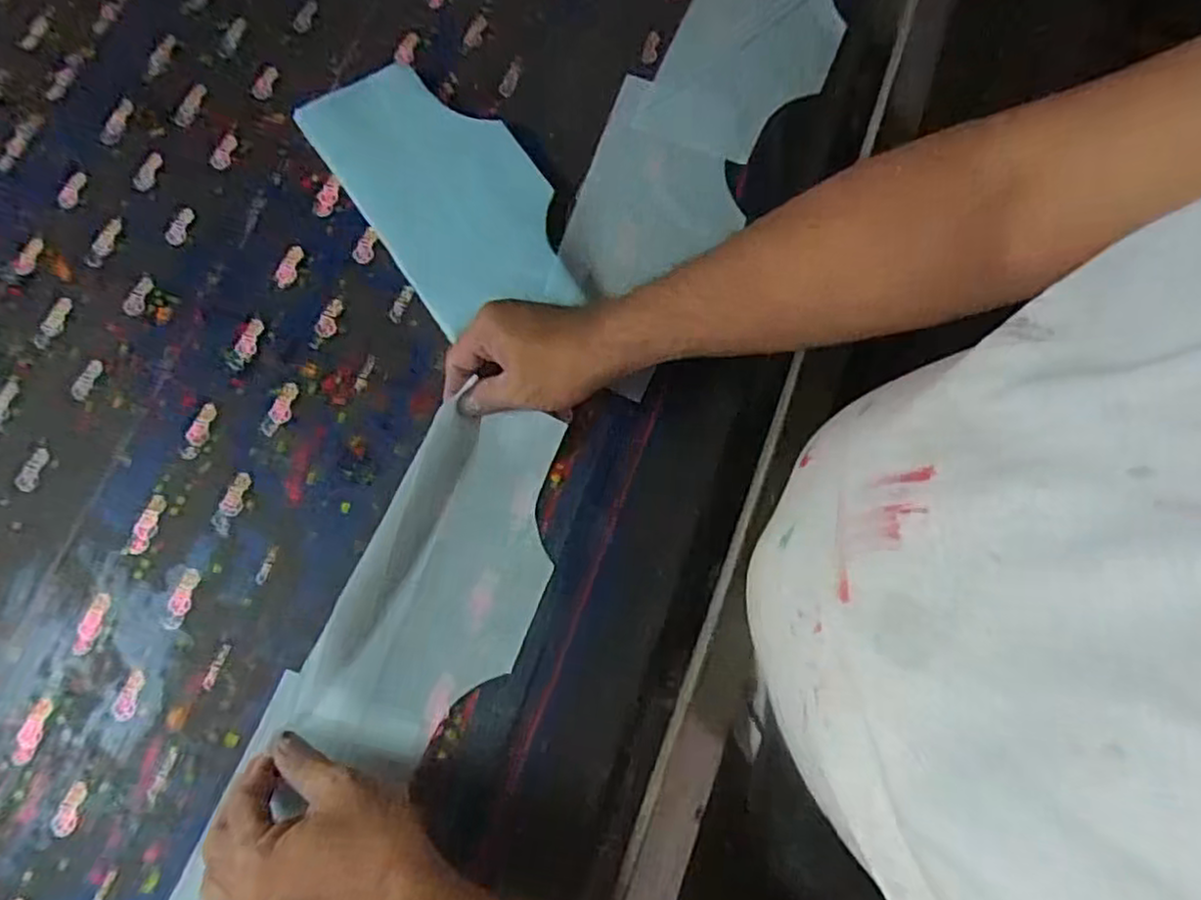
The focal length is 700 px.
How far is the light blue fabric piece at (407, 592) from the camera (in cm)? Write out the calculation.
Opposite edges: (547, 416), (344, 763)
Real span: about 28.6 cm
Apparent span = sqrt((547 - 344)^2 + (763 - 416)^2) = 402 px
Depth = focal length * real span / apparent span = 700 * 28.6 / 402 = 49.8 cm
